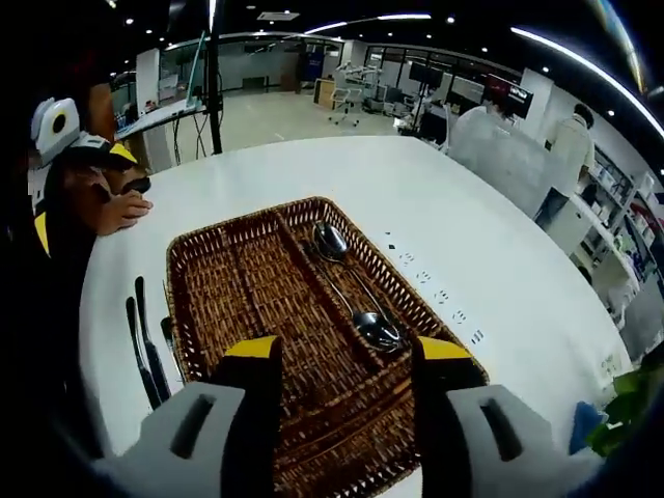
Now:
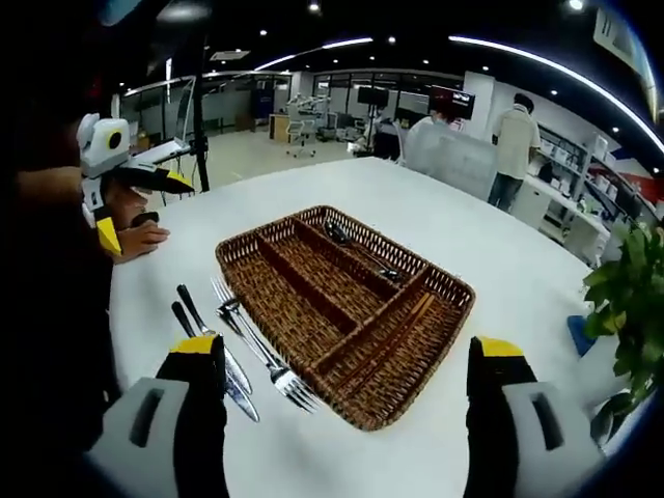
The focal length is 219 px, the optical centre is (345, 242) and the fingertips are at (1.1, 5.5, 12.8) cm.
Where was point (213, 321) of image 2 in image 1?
[156, 332]
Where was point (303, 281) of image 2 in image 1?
[256, 311]
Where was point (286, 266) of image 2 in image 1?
[245, 282]
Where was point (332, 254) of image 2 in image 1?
[309, 276]
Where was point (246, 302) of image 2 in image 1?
[186, 322]
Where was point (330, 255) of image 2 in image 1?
[308, 276]
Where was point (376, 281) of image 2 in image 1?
[350, 335]
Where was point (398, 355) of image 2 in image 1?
[353, 444]
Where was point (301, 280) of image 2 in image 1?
[255, 309]
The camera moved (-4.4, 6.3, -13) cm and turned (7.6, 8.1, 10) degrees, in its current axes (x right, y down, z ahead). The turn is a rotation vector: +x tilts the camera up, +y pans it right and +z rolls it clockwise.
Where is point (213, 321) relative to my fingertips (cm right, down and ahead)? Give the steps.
Match in image 1: (156, 332)
Lens distortion: too large to triangulate
Depth by eye ≈ 25.7 cm
Right of the camera ≈ -18.9 cm
Down from the camera ≈ 11.3 cm
From the fingertips = (right, down, depth) - fingertips = (-18.9, 11.3, 25.7) - (1.1, 5.5, 12.8) = (-20.0, 5.8, 12.9) cm
Between the fingers? no
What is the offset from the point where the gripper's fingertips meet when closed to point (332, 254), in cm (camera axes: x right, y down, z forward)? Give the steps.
Match in image 1: (309, 276)
Lens distortion: small
Corrected for the turn = (309, 276) rotated by (-7.6, -8.1, -10) degrees = (284, 317)
Shift in y = 317 - 254 = 63 px
Pixels from centre = 317 - 242 = 75 px
Depth = (focal length * move down - pixels from centre * move ahead) / shift = (219 * 6.3 - 75 * (-13)) / 63 = (1379.7 - (-975)) / 63 = 2354.7 / 63 = 37.4 cm
Right of the camera = (x - centre x) * depth / focal length = (332 - 345) * 37.4 / 219 = -2.2 cm
Down from the camera = (y - centre y) * depth / focal length = (254 - 242) * 37.4 / 219 = 2.0 cm
From the fingertips = (right, down, depth) - fingertips = (-2.2, 2.0, 37.4) - (1.1, 5.5, 12.8) = (-3.3, -3.5, 24.6) cm
Between the fingers? no
